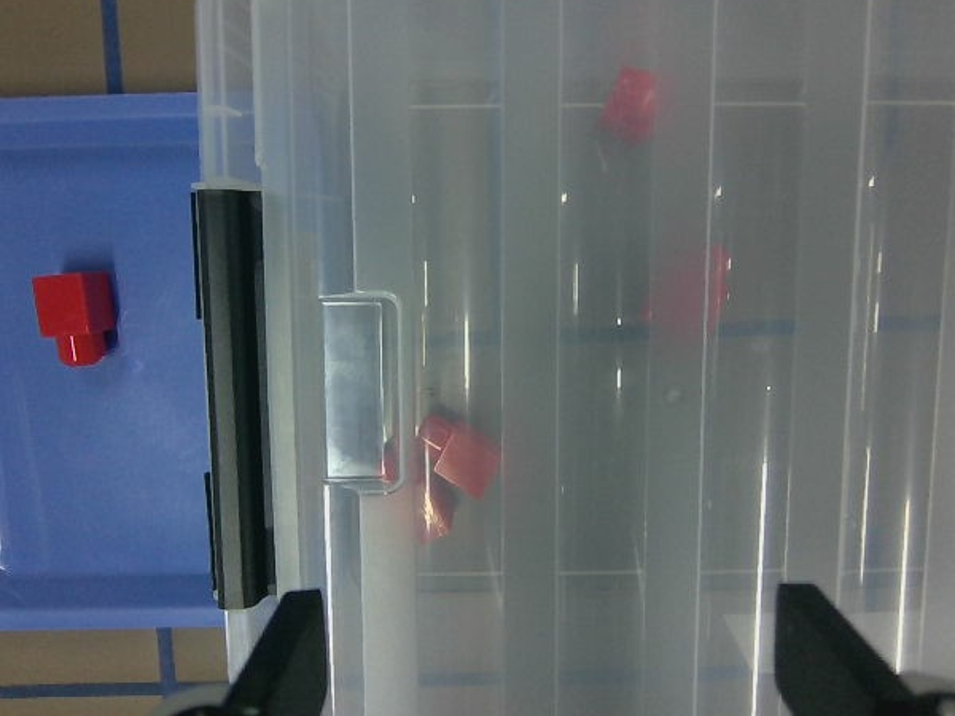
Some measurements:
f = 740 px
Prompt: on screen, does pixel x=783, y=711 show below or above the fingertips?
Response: below

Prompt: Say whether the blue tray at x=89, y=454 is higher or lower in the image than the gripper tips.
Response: higher

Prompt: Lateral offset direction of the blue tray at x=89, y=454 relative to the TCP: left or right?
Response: left

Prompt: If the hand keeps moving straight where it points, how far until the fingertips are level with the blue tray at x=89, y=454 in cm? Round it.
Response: 32 cm

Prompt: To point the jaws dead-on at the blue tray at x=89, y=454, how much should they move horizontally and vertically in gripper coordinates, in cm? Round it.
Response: left: 28 cm, then down: 6 cm

